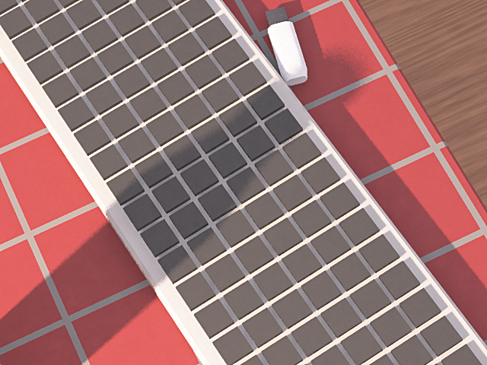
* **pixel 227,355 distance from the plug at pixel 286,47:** 7.7 inches.
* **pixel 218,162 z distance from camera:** 30.3 inches.
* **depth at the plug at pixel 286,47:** 31.7 inches.
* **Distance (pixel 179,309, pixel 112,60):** 6.4 inches.
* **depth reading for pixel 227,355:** 28.3 inches.
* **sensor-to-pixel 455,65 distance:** 61.7 inches.
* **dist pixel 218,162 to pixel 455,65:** 33.5 inches.
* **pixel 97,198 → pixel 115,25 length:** 4.4 inches.
